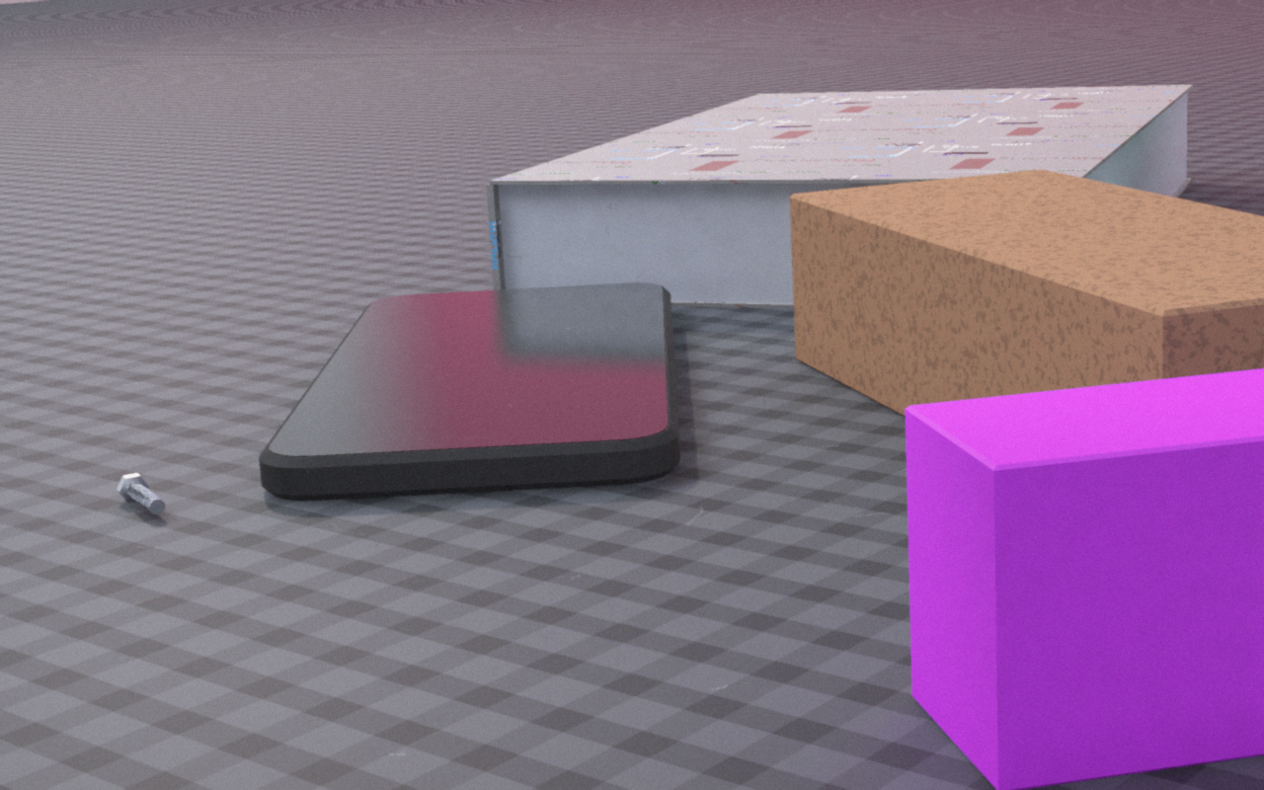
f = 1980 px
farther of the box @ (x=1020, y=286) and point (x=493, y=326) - point (x=493, y=326)
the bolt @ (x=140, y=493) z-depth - 0.351 m
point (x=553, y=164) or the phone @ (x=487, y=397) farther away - point (x=553, y=164)
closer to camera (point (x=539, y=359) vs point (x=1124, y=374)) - point (x=1124, y=374)
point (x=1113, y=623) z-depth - 0.219 m
